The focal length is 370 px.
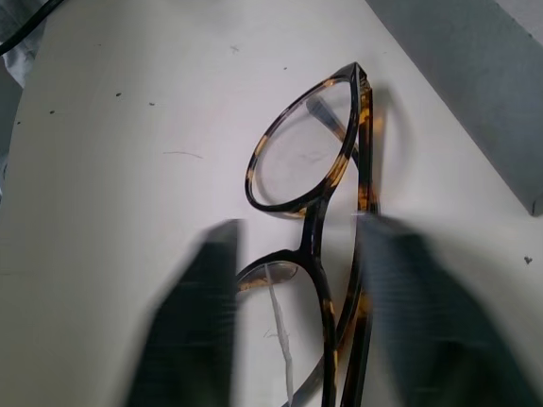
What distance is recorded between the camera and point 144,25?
0.22 meters

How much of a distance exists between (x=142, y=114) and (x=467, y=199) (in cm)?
15.2

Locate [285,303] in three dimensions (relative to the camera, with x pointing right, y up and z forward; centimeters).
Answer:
(0.5, -3.4, 12.8)

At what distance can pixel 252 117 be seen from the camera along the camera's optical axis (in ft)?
0.56

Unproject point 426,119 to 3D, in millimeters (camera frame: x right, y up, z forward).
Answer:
(59, 32, 144)

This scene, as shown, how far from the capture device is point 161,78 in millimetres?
199

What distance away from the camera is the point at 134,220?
0.16 m

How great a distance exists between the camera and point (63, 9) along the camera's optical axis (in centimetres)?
25.7

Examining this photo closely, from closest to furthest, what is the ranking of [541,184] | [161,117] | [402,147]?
[541,184] → [402,147] → [161,117]

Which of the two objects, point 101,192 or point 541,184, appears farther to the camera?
point 101,192

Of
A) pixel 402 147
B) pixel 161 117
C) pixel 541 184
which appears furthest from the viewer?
pixel 161 117

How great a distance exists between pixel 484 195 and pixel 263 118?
93mm

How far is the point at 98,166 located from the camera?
182 mm

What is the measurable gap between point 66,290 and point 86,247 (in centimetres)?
1.9

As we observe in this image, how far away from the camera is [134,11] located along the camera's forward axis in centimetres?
23.4

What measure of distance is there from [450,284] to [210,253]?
0.158 feet

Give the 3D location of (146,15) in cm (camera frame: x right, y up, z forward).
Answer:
(-7.6, 11.5, 22.8)

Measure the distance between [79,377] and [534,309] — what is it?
15.0 centimetres

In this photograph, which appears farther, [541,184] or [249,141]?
[249,141]

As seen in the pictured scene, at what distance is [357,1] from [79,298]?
0.610ft

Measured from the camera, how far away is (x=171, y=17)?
221 mm

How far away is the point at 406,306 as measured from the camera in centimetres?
7.2
